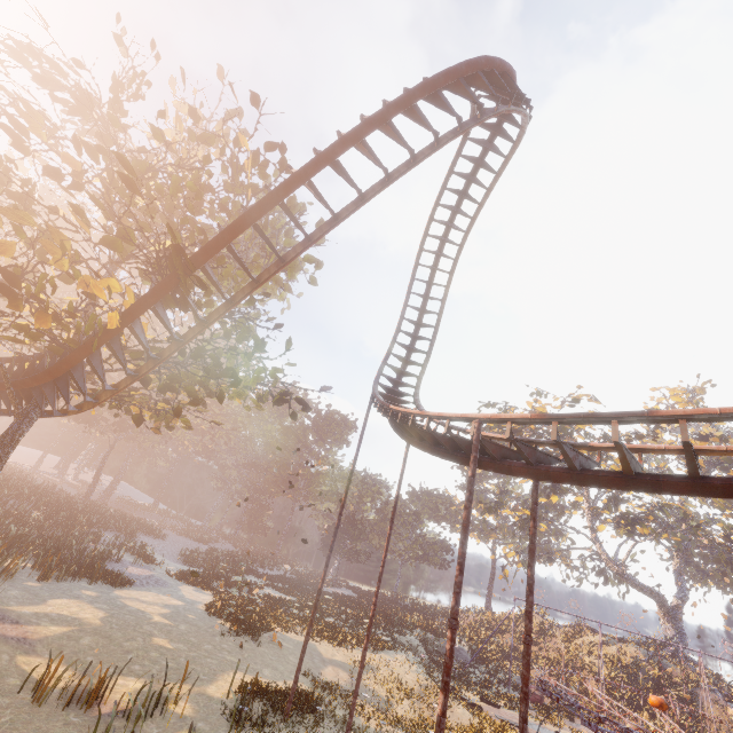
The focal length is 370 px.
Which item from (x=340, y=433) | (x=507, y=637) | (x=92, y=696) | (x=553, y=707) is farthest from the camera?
(x=340, y=433)

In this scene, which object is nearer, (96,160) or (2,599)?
(96,160)

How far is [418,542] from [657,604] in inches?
1323

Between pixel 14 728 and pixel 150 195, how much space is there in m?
13.5

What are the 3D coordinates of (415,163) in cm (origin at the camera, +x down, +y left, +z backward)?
(-556, -133, -1003)

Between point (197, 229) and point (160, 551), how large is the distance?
1595 inches

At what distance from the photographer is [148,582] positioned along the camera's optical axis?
78.6 ft

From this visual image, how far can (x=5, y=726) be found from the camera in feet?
27.4

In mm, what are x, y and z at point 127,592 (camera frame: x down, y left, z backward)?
(12652, 13357, -20500)

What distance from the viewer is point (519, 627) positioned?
135ft

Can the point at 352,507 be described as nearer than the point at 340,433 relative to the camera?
No

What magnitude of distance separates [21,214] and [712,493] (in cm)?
1473

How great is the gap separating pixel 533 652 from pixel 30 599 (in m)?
43.0

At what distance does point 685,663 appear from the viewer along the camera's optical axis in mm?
34406

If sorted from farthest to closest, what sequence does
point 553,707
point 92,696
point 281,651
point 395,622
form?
point 395,622
point 553,707
point 281,651
point 92,696

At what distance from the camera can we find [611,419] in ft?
20.7

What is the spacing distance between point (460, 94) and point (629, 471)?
10.7 metres

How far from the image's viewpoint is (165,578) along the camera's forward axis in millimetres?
26234

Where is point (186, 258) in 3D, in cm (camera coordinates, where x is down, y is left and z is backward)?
(-249, 416, -845)

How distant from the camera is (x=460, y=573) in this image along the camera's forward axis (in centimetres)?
705

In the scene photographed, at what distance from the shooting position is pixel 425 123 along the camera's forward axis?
9898mm

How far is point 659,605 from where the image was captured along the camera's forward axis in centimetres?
3806

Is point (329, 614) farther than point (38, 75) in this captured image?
Yes
